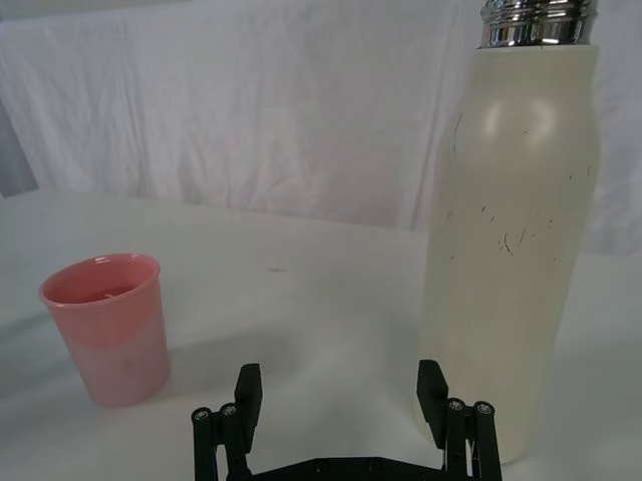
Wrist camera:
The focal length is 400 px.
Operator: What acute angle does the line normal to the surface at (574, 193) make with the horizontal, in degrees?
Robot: 0°
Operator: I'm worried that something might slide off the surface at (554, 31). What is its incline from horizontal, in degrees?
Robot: 80°
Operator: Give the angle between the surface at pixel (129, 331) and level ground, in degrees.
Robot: 82°
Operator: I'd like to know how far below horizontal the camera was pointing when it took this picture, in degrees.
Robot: 23°
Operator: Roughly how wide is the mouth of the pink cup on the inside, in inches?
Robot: 2.4 inches
